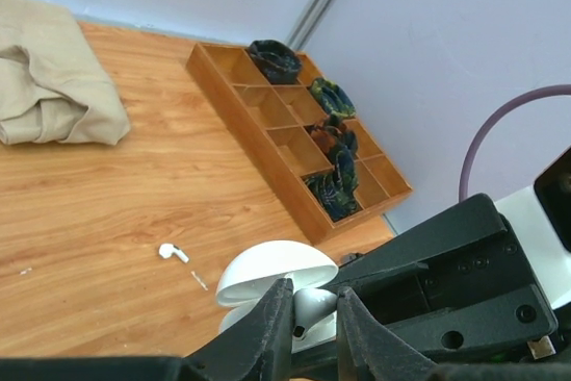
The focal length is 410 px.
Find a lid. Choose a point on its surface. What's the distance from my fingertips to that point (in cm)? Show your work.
Where the fingertips would meet: at (314, 294), depth: about 14.9 cm
Lid: at (266, 261), depth: about 14.5 cm
Forward = object depth - fingertip depth = 14.5 - 14.9 = -0.4 cm
Right of the fingertips: about -1.7 cm
Down from the fingertips: about -1.2 cm
Total distance = sqrt(forward^2 + right^2 + down^2) = sqrt((-0.4)^2 + (-1.7)^2 + (-1.2)^2) = 2.1 cm
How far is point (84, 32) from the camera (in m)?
0.541
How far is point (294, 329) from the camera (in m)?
0.146
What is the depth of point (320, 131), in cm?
62.6
